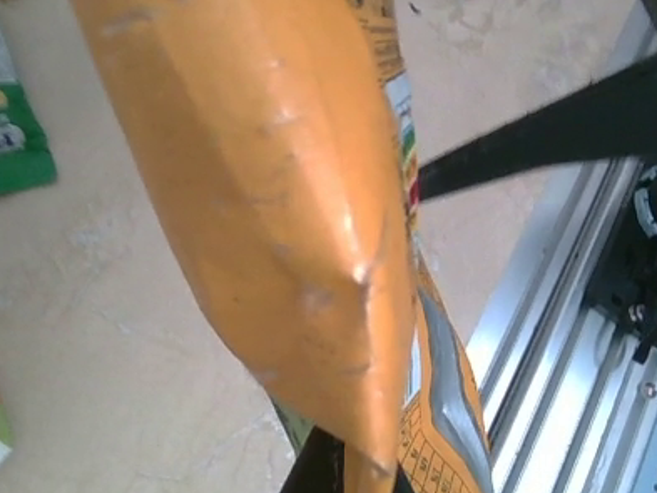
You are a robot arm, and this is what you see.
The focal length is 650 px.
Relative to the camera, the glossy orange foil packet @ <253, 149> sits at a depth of 5.7 centimetres.
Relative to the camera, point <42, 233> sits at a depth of 36.8 centimetres.
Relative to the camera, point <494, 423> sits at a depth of 40.2 centimetres.
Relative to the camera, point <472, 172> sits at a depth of 12.6 centimetres.
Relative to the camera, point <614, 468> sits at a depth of 41.2 centimetres.
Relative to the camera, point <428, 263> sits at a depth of 42.1 centimetres.
